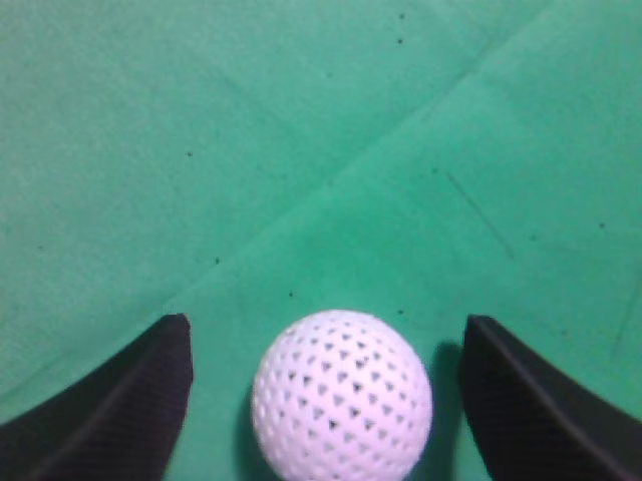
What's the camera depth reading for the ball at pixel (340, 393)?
About 9.5 centimeters.
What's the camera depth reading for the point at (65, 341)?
About 12.7 centimeters.
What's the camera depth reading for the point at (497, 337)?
About 10.5 centimeters.
